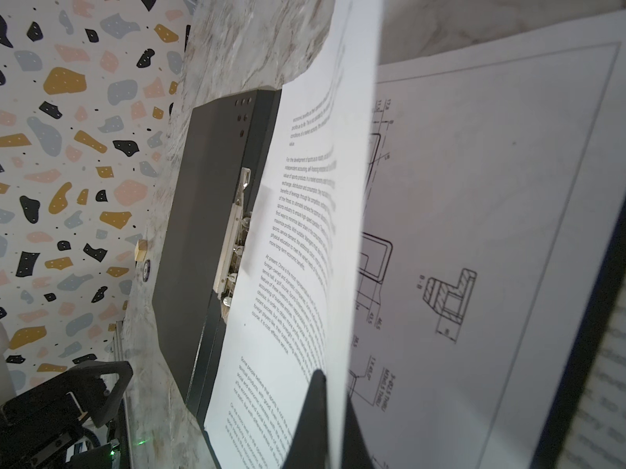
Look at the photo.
Estimate the camera's range to the spot at 397,303. In centimeters, please.

around 12.3 cm

What's the z-distance of the drawing sheet at 485,227 from the camera, in centimeters?

around 9.9 cm

the spot at 453,278 vs the spot at 23,238, which is further away

the spot at 23,238

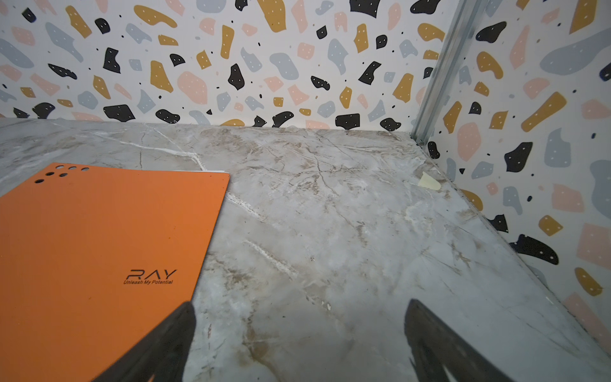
Estimate the camera's range to the folder at 140,236. In centimeters, please.

around 22.9 cm

What's the z-distance of the pale scrap at 429,182 from the camera, in centimeters?

around 32.6 cm

the spot at 523,29 vs the spot at 394,98, which is further away

the spot at 394,98

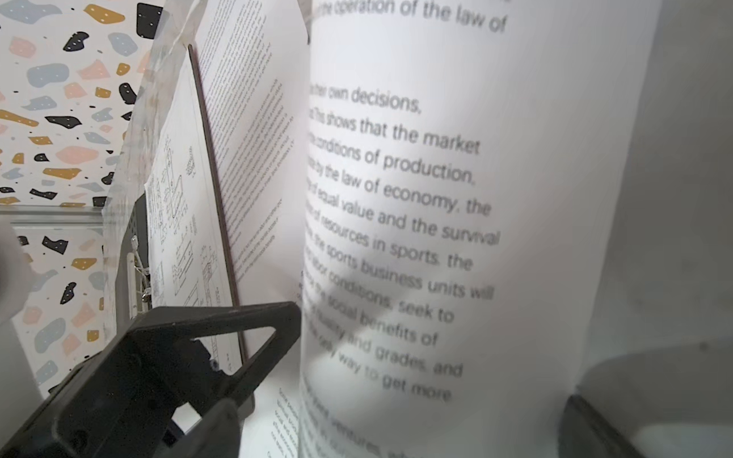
Estimate the camera's range to the spot at 177,210. In centimeters, please.

around 39.0 cm

What's the z-distance of the spot at 404,179 from the camera, in centimeters?

around 8.3 cm

the drawing file at 177,217 vs the text file at 253,129, which is further away

the drawing file

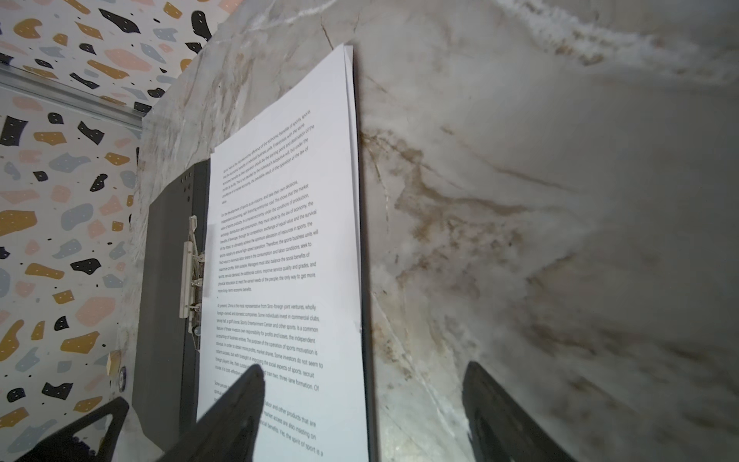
Estimate the camera's range to the metal spine clip at 191,275. In centimeters, please.

around 27.0 cm

What's the z-distance of the files at 288,260 from the camera, in centimeters?

around 18.9 cm

the spot at 408,218 vs the spot at 320,389, which is further away

the spot at 320,389

